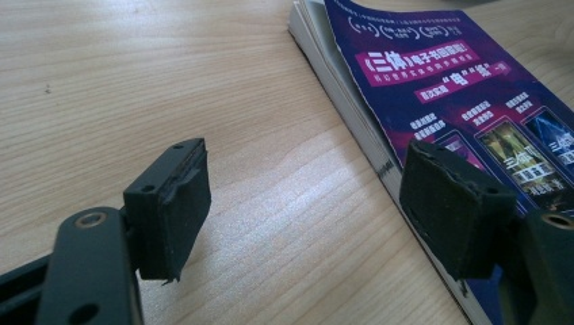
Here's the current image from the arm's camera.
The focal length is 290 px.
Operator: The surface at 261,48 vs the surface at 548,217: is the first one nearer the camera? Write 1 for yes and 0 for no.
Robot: 0
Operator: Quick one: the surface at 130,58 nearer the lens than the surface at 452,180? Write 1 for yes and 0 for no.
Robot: 0
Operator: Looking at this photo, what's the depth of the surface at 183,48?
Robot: 17.7cm.
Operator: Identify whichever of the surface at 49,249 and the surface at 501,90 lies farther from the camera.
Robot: The surface at 501,90 is further.
